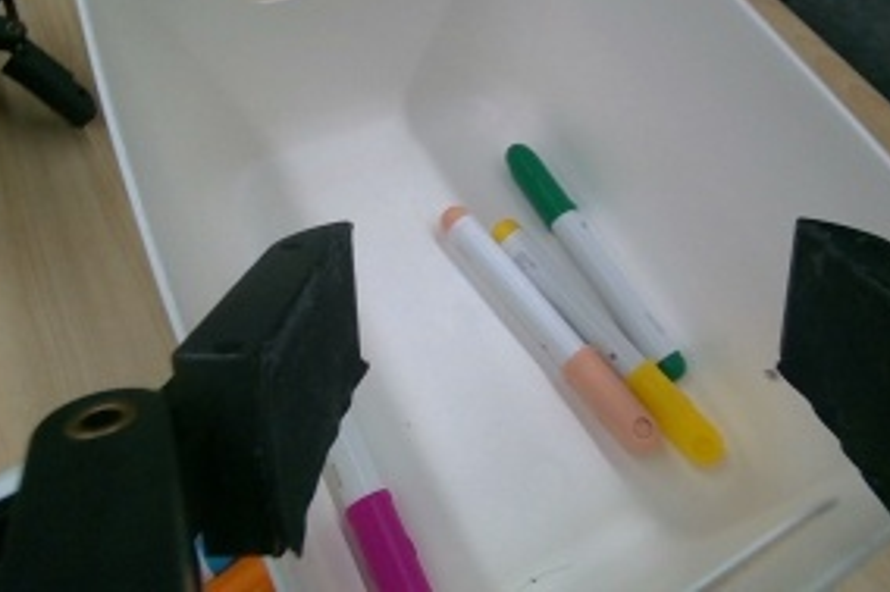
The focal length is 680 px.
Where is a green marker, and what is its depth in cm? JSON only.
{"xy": [540, 186], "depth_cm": 32.3}
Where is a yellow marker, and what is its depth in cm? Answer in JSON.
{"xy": [687, 427], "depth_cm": 27.1}
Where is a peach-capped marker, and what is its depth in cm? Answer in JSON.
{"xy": [593, 380], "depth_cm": 27.4}
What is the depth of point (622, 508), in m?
0.26
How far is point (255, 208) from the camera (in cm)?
30.9
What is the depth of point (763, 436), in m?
0.26
